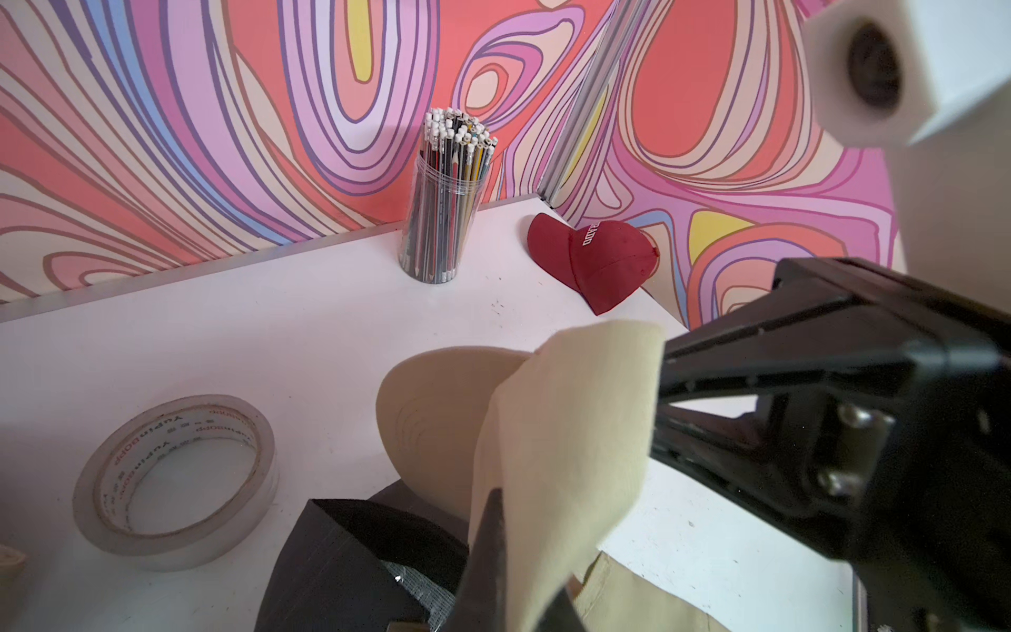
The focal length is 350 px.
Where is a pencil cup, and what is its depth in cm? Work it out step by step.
Location: (444, 198)
Edges: (407, 216), (467, 231)
Apparent span = √((467 − 407)² + (231 − 216)²) = 62 px
Physical span ≈ 7.6 cm
Depth = focal length × physical span / apparent span = 350 × 7.6 / 62 = 42.9 cm
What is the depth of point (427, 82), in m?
0.465
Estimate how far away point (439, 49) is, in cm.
44.6
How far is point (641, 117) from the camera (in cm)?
65.8
